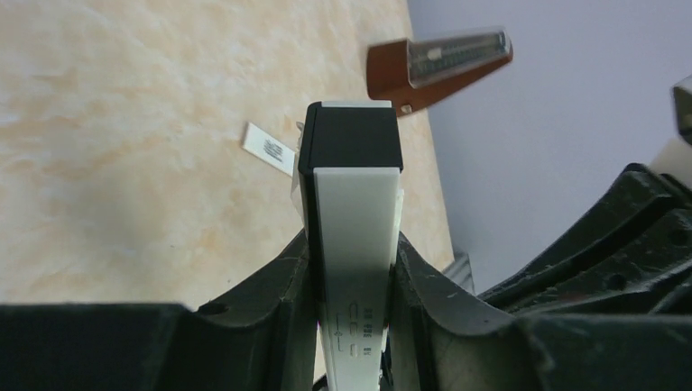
From this vantage point, how far off is the spot at pixel 528,220?
around 0.772 meters
How far from the camera would you say the spot at pixel 5,238 is?
around 0.223 meters
How far does the spot at pixel 475,140 lie from the point of view of this shot?
around 0.804 meters
The spot at pixel 511,123 from the spot at pixel 5,238, distance?
around 0.767 meters
Does the spot at pixel 511,123 fall at a range of less than 1 meter from the camera?
yes
Which of the spot at pixel 189,274 or the spot at pixel 300,8 is the shorter distance from the camera?
the spot at pixel 189,274
Find the depth of the spot at pixel 251,183.
around 0.378 meters
